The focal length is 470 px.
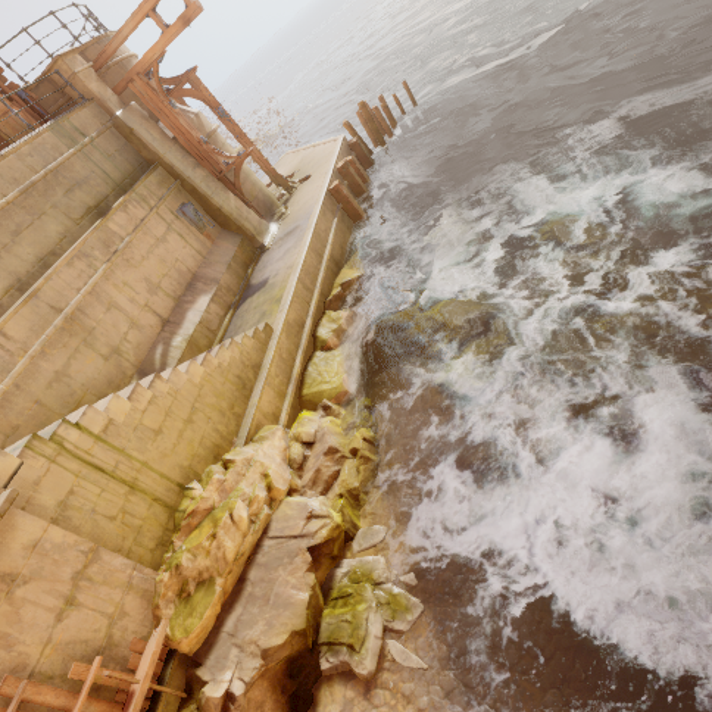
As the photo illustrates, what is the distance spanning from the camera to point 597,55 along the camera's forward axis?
48.7 feet

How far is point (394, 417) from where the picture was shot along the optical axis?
907 cm

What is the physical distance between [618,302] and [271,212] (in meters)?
12.4

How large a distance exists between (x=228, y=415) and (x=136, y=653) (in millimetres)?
3696

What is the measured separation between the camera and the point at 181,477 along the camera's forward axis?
7359 millimetres

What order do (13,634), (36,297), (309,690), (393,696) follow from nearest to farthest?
(13,634), (393,696), (309,690), (36,297)

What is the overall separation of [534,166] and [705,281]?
23.3 feet

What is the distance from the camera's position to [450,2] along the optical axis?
117ft

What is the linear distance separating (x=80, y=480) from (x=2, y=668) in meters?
1.98

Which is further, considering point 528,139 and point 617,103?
point 528,139

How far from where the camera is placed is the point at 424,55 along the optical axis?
29.7m

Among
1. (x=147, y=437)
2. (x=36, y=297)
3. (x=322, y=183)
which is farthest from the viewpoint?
(x=322, y=183)

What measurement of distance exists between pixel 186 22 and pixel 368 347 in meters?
9.64

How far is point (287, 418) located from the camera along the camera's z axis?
9.39m

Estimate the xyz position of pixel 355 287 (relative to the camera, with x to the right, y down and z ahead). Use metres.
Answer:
(-0.01, -1.91, 12.93)

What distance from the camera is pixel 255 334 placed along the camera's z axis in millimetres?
9970

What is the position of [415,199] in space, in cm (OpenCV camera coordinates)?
(212, -558, 1643)

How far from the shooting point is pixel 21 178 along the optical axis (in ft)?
32.9

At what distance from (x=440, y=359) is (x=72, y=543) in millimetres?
6506

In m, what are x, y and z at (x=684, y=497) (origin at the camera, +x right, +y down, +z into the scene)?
(3.87, 1.66, 5.53)

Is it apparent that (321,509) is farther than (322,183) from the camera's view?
No

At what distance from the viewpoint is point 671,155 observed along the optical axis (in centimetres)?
974
